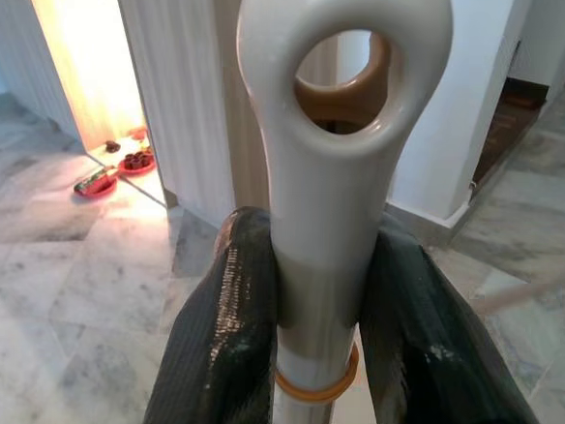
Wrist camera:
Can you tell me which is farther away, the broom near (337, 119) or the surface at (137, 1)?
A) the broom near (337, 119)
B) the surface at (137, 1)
B) the surface at (137, 1)
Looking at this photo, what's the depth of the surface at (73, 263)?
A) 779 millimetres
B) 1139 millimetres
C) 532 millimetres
B) 1139 millimetres
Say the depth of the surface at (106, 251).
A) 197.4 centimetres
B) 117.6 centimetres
B) 117.6 centimetres
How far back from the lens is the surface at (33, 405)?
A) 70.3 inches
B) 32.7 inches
B) 32.7 inches
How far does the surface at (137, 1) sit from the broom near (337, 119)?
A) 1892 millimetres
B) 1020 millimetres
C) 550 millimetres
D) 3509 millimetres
B) 1020 millimetres
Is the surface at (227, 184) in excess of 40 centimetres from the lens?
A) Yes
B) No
A) Yes
